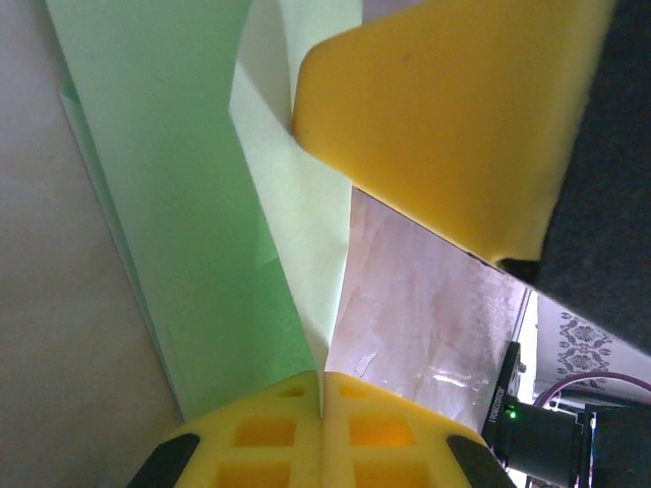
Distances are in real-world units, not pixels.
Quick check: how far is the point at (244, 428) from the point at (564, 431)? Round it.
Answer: 38 cm
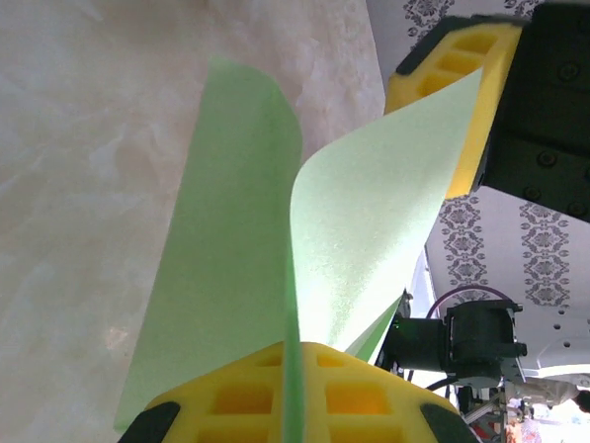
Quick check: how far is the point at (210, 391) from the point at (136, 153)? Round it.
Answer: 14 cm
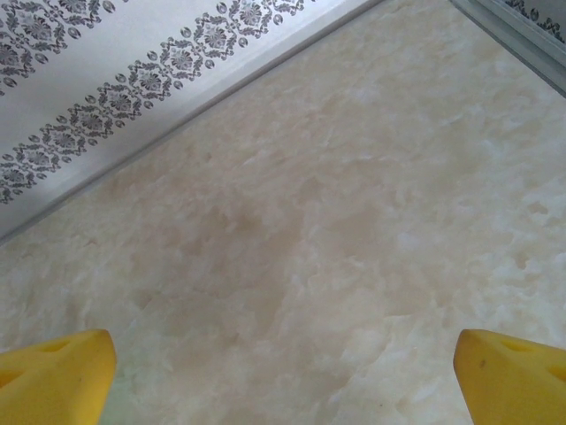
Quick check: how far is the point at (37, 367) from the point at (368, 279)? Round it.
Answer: 29 cm
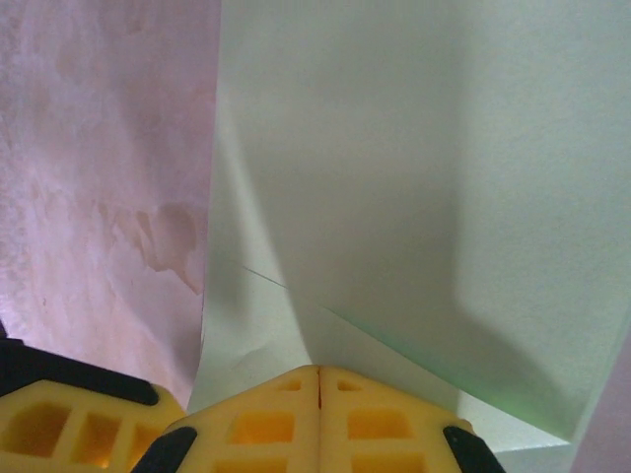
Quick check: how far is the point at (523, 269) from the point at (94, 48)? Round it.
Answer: 18 cm
